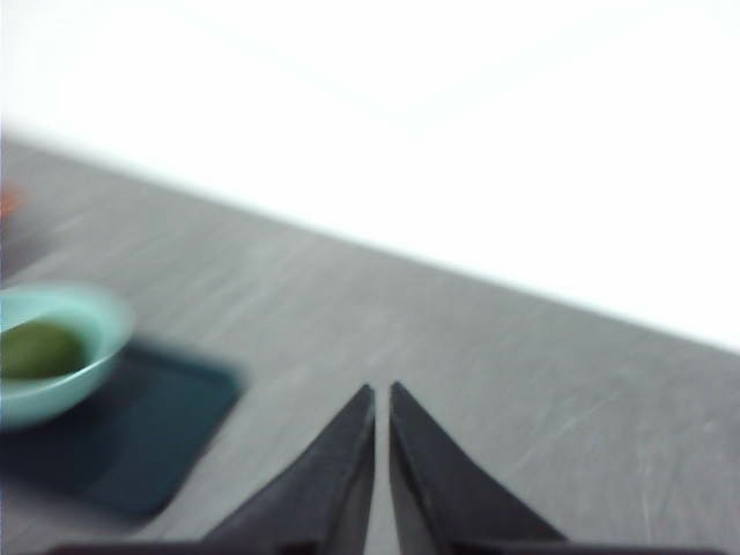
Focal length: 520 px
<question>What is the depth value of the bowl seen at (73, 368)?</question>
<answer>That's 0.38 meters.</answer>
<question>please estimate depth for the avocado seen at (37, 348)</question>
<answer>Roughly 0.37 meters from the viewpoint.</answer>
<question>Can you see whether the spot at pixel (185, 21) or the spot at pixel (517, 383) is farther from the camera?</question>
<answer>I think the spot at pixel (185, 21).</answer>
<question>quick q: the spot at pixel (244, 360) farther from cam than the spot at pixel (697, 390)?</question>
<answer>No</answer>
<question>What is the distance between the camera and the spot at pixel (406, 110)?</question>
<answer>About 0.72 meters.</answer>
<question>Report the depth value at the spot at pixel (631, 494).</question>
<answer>Maybe 0.47 meters.</answer>
